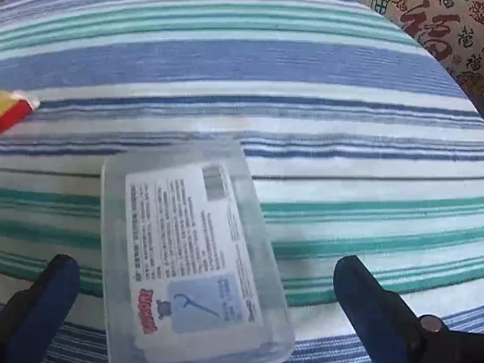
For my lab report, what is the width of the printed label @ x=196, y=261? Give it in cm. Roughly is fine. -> My estimate is 5 centimetres.
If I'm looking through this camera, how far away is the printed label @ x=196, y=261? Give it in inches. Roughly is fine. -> 5 inches, roughly.
